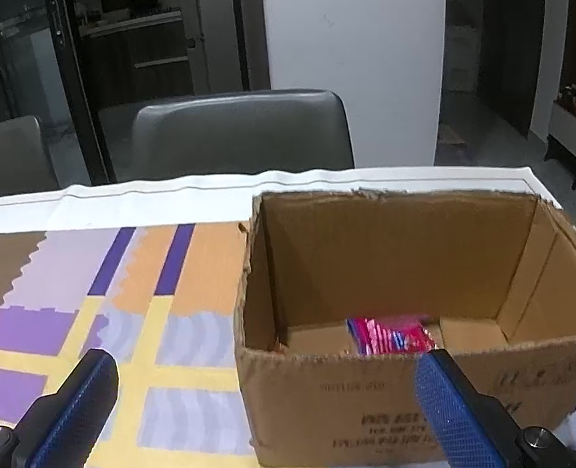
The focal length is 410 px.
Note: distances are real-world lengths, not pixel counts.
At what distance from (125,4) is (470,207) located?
3.72m

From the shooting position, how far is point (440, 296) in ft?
1.14

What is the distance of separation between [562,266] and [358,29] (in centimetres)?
115.0

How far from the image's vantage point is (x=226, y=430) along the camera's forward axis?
0.30m

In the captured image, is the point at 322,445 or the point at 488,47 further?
the point at 488,47

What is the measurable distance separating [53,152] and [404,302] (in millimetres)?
1681

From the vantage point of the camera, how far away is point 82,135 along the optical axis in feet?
4.84

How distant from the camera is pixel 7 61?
1.28 meters

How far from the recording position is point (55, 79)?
136.1 centimetres

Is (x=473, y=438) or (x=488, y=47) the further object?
(x=488, y=47)

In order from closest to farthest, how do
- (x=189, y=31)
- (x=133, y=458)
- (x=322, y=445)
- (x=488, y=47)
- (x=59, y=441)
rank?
(x=59, y=441) < (x=322, y=445) < (x=133, y=458) < (x=189, y=31) < (x=488, y=47)

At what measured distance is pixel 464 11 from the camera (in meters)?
2.91

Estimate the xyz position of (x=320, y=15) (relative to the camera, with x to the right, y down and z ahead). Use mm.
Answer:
(109, -684, 1159)

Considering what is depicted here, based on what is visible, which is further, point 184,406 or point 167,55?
point 167,55

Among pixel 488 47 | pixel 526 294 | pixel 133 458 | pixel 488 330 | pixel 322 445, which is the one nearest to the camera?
pixel 322 445

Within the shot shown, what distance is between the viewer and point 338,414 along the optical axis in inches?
8.31

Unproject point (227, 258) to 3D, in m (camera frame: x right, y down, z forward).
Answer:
(-0.072, 0.029, 0.483)

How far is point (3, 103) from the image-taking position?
1381 millimetres

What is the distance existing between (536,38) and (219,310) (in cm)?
279.9

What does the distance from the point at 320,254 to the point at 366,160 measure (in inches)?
47.59

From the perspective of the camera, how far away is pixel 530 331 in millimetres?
303

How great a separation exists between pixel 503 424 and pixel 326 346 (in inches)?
11.27

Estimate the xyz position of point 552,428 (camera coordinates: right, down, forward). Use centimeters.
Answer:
(20.1, 14.3, 23.7)
